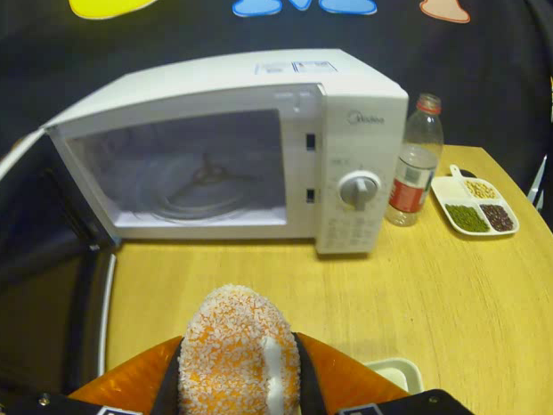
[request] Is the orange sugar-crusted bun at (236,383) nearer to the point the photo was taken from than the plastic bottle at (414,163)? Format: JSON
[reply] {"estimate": true}
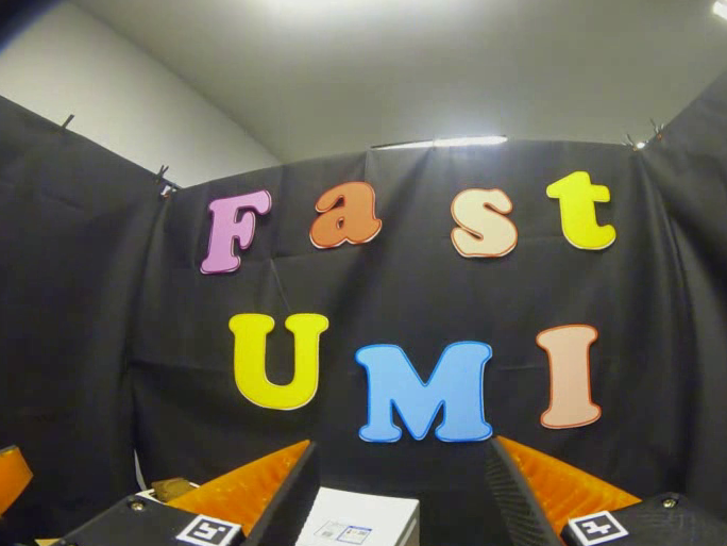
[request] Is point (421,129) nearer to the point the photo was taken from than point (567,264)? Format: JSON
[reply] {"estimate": false}
